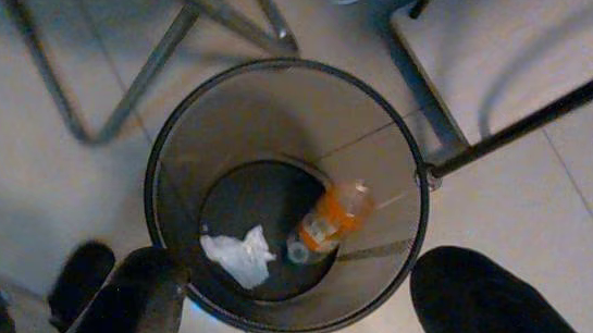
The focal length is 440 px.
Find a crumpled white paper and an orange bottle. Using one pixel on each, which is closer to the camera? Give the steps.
Crumpled white paper: pixel (238, 255), depth ≈ 59.7 cm
Orange bottle: pixel (333, 218), depth ≈ 52.9 cm
Compare the depths: 52.9 < 59.7
Closer to the camera: orange bottle
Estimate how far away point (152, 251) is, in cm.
9.4
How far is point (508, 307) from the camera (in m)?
0.07
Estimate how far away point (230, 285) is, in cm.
58.9
